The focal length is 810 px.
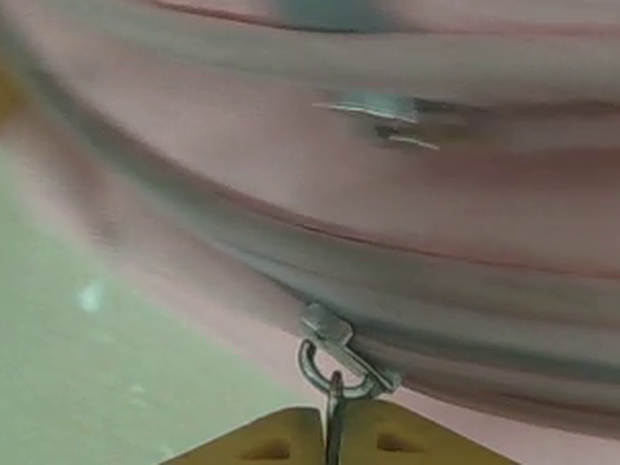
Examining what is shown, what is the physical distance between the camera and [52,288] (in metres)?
0.20

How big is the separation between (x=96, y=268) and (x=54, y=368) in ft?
0.11

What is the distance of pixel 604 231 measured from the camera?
0.441 feet

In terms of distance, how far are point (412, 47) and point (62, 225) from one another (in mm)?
100

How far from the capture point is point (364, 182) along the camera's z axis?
0.15 m

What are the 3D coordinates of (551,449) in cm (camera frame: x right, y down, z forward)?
(4.6, 4.1, 15.7)

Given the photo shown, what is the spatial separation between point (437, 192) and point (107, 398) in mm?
104

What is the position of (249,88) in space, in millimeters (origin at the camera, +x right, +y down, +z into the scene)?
(-11, -27, 148)

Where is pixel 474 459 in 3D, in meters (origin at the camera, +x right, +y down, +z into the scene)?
(0.016, 0.022, 0.079)

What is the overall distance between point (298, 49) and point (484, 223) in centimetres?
4.5

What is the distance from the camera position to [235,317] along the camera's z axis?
6.96 inches

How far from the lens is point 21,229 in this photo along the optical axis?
0.19 meters

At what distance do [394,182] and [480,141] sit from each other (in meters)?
0.02

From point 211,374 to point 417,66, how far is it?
0.10 metres

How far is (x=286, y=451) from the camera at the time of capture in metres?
0.08

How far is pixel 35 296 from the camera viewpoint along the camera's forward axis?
0.20m

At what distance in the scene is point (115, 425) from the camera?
20.4 cm

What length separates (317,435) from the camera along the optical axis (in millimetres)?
85
